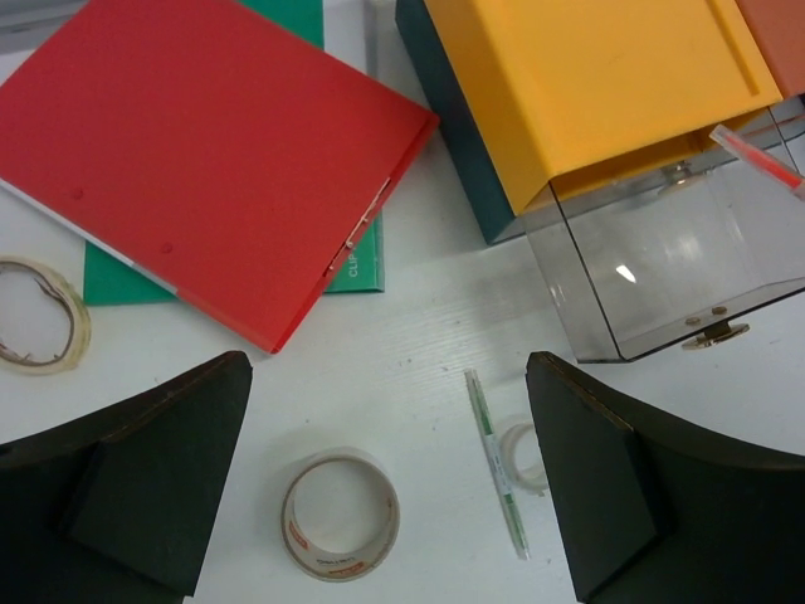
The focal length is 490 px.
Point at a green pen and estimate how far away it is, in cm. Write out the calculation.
Location: (473, 384)
Edges: (468, 370), (525, 559)
Apparent size = sqrt((525 - 468)**2 + (559 - 370)**2) = 197 px
Real size ~ 15.6 cm
Distance from the camera = focal length * real size / apparent size = 490 * 15.6 / 197 = 38.8 cm
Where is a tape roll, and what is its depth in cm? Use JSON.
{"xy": [54, 286], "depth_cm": 37.6}
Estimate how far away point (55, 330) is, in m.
0.38
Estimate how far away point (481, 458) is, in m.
0.40
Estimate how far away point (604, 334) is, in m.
0.28
